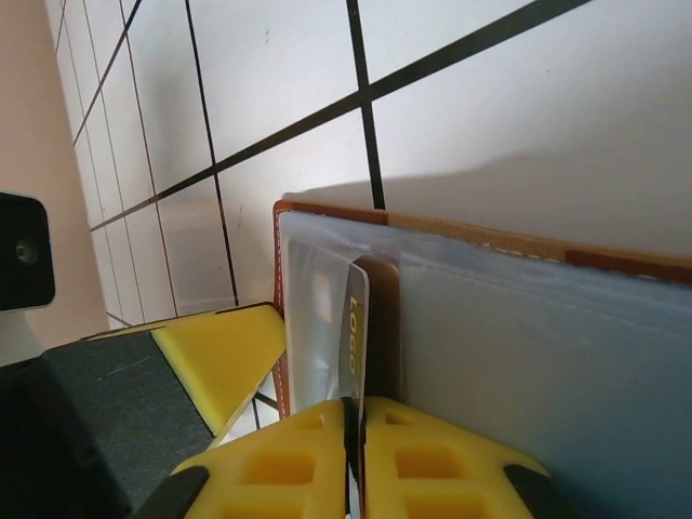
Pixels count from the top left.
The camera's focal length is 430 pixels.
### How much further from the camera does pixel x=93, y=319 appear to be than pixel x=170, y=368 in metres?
0.419

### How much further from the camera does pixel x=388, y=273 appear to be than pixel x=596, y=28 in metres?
0.032

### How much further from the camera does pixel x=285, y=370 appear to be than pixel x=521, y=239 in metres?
0.076

